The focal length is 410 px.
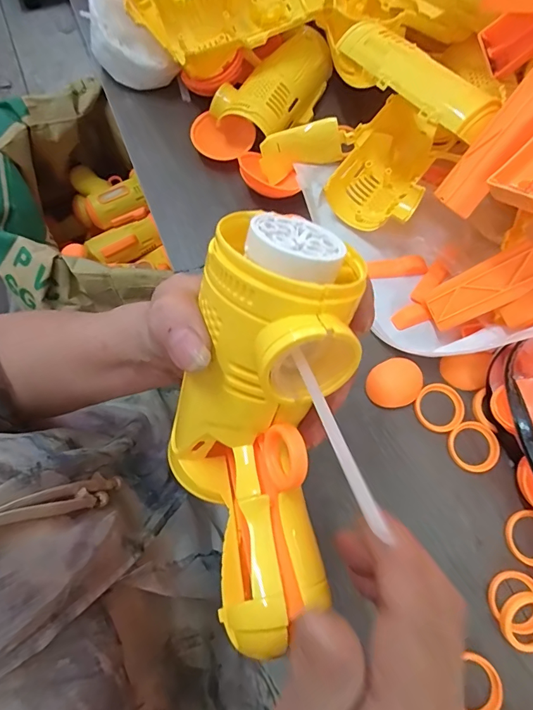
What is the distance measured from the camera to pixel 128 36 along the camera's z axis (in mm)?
374

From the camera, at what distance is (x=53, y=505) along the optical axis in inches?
8.31

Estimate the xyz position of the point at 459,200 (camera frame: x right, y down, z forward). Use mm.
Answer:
(123, -99, 263)

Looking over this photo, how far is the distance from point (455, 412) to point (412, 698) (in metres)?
0.22

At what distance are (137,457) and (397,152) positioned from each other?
1.119ft

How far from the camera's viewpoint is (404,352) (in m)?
0.31

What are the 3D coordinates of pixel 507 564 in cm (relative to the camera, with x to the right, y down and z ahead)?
(16.2, 14.1, 27.6)

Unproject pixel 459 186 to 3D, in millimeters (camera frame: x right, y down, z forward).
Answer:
(123, -107, 262)

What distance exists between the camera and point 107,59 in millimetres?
361

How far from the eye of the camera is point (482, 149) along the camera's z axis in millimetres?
254

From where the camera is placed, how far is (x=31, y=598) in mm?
178

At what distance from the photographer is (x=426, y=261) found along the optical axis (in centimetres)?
33.6

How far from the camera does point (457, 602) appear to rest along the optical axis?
13.7cm

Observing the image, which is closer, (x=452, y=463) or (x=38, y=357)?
(x=38, y=357)

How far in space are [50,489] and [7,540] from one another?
0.03 meters

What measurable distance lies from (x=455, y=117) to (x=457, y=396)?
0.623 ft

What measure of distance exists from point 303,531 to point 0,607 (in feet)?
0.42

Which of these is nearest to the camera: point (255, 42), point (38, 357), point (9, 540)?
point (9, 540)

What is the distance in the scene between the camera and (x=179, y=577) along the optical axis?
28.1 centimetres

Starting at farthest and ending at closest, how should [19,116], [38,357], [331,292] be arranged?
[19,116], [38,357], [331,292]

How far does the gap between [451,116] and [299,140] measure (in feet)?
0.37

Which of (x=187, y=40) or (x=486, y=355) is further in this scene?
(x=187, y=40)

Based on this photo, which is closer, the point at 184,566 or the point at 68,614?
the point at 68,614
